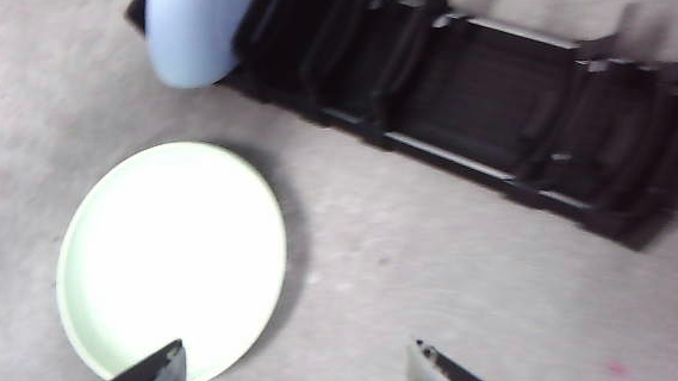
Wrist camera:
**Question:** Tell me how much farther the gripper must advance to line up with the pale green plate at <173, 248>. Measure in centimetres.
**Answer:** 30.3 cm from the fingertips.

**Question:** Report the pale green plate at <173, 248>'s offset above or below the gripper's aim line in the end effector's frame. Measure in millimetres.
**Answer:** Move 89 mm down.

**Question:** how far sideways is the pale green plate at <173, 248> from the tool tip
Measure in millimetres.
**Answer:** About 110 mm left, I think.

